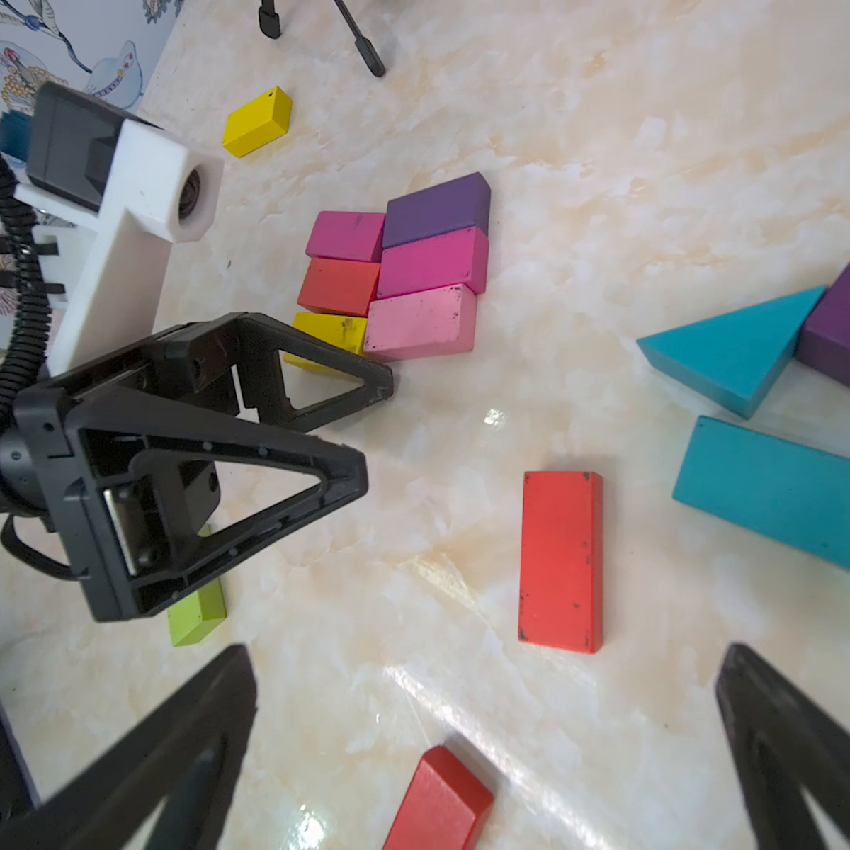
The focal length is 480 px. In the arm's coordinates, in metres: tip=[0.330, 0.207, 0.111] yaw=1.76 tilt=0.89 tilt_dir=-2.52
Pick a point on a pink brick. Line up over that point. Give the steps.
Pink brick: pixel (423, 320)
Where the gripper would land: (600, 634)
Error right in the image ≈ -0.080 m
Error up in the image ≈ 0.133 m
Image right, in the arm's axes = (cos(yaw), sin(yaw)) = (cos(1.76), sin(1.76)) = (-0.188, 0.982)
Image up, in the arm's axes = (-sin(yaw), cos(yaw)) = (-0.982, -0.188)
Move = error right * image right + error up * image up = -0.080 * (-0.188, 0.982) + 0.133 * (-0.982, -0.188) = (-0.116, -0.104) m
Target = tip + move = (0.330, 0.207) + (-0.116, -0.104) = (0.214, 0.103) m
Length of the move = sqrt((-0.116)^2 + (-0.104)^2) = 0.156 m
Lined up to begin with (within 0.02 m)? 0.156 >= 0.02, so no
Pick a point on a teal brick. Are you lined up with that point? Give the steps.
Teal brick: pixel (792, 497)
Where the gripper would land: (600, 634)
Error right in the image ≈ 0.064 m
Error up in the image ≈ 0.041 m
Image right, in the arm's axes = (cos(yaw), sin(yaw)) = (cos(1.76), sin(1.76)) = (-0.188, 0.982)
Image up, in the arm's axes = (-sin(yaw), cos(yaw)) = (-0.982, -0.188)
Move = error right * image right + error up * image up = 0.064 * (-0.188, 0.982) + 0.041 * (-0.982, -0.188) = (-0.052, 0.055) m
Target = tip + move = (0.330, 0.207) + (-0.052, 0.055) = (0.278, 0.262) m
Length of the move = sqrt((-0.052)^2 + 0.055^2) = 0.076 m
Lined up (within 0.02 m)? 0.076 >= 0.02, so no
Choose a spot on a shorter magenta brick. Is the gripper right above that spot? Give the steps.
Shorter magenta brick: pixel (346, 235)
Where the gripper would land: (600, 634)
Error right in the image ≈ -0.139 m
Error up in the image ≈ 0.200 m
Image right, in the arm's axes = (cos(yaw), sin(yaw)) = (cos(1.76), sin(1.76)) = (-0.188, 0.982)
Image up, in the arm's axes = (-sin(yaw), cos(yaw)) = (-0.982, -0.188)
Move = error right * image right + error up * image up = -0.139 * (-0.188, 0.982) + 0.200 * (-0.982, -0.188) = (-0.170, -0.174) m
Target = tip + move = (0.330, 0.207) + (-0.170, -0.174) = (0.160, 0.033) m
Length of the move = sqrt((-0.170)^2 + (-0.174)^2) = 0.243 m
Lined up (within 0.02 m)? 0.243 >= 0.02, so no
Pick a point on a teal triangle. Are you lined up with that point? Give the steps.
Teal triangle: pixel (728, 352)
Where the gripper would land: (600, 634)
Error right in the image ≈ 0.053 m
Error up in the image ≈ 0.084 m
Image right, in the arm's axes = (cos(yaw), sin(yaw)) = (cos(1.76), sin(1.76)) = (-0.188, 0.982)
Image up, in the arm's axes = (-sin(yaw), cos(yaw)) = (-0.982, -0.188)
Move = error right * image right + error up * image up = 0.053 * (-0.188, 0.982) + 0.084 * (-0.982, -0.188) = (-0.092, 0.036) m
Target = tip + move = (0.330, 0.207) + (-0.092, 0.036) = (0.238, 0.243) m
Length of the move = sqrt((-0.092)^2 + 0.036^2) = 0.099 m
Lined up (within 0.02 m)? 0.099 >= 0.02, so no
